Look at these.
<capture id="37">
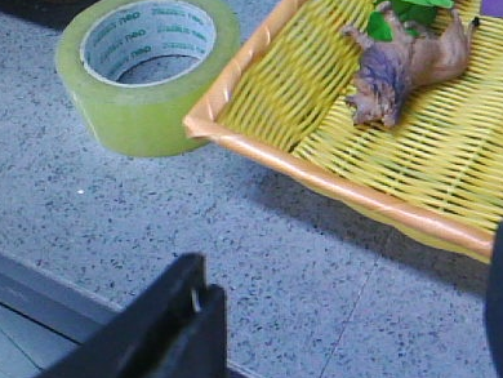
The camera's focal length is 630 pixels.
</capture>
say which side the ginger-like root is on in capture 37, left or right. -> right
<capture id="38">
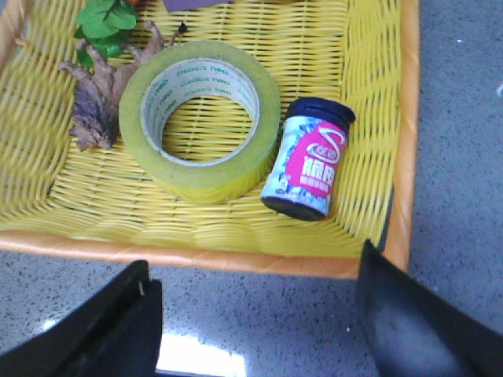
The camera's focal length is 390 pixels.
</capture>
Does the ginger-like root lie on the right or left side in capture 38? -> left
